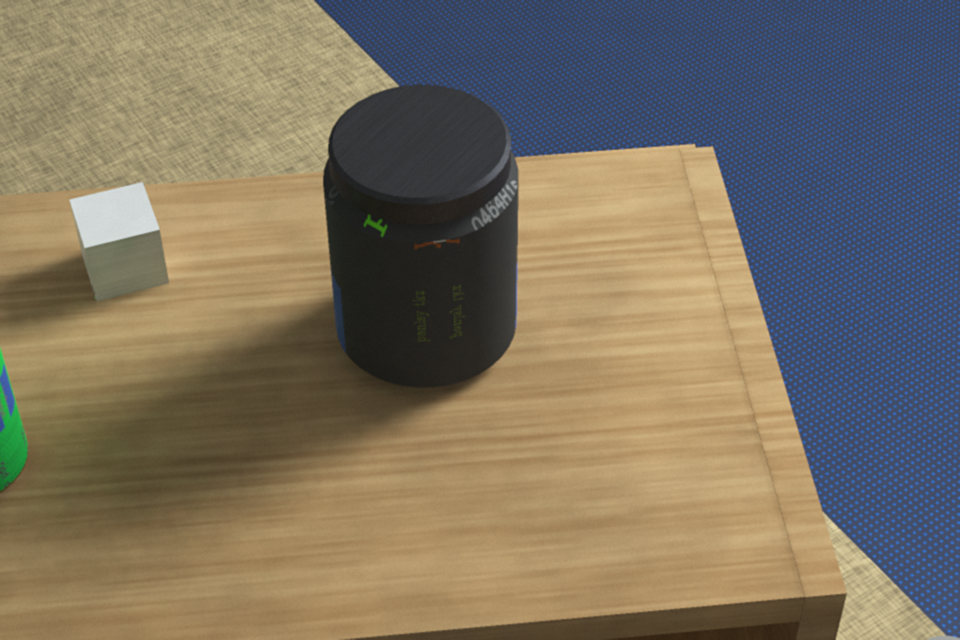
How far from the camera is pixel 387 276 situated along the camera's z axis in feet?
2.497

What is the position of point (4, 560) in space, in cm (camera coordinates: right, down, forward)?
(-19.7, 10.0, 75.0)

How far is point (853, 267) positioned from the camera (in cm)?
248.0

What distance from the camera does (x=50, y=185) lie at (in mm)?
1370

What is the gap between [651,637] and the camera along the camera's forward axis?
3.494ft

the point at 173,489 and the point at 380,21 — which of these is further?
the point at 380,21

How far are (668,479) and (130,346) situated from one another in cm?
25.5

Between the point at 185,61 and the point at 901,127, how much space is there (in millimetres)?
1490

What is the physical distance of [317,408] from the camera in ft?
2.649

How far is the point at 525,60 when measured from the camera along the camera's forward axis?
9.188 ft

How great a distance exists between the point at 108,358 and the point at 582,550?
0.785ft

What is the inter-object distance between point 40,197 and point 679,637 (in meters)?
0.439

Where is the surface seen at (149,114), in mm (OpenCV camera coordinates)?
(-261, -162, 1428)

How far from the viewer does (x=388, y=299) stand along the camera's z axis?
77.1cm

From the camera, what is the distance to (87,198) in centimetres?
85.3

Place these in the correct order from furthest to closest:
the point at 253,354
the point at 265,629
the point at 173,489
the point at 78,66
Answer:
the point at 78,66 > the point at 253,354 > the point at 173,489 > the point at 265,629

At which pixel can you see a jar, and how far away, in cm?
[422,234], 74.4 cm
